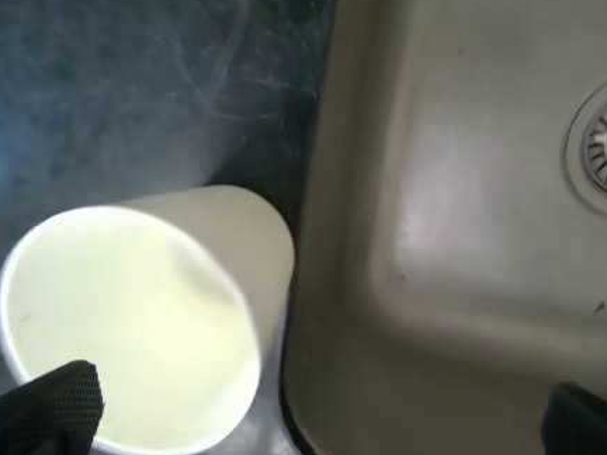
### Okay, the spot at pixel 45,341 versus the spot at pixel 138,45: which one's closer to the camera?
spot at pixel 45,341

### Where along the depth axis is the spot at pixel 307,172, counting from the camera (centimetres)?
18.7

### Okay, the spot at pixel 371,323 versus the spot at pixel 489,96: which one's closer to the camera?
spot at pixel 489,96

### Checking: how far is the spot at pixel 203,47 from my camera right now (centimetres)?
18.2

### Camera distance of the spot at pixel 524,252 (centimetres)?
18.3

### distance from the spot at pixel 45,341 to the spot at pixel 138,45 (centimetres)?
11.9

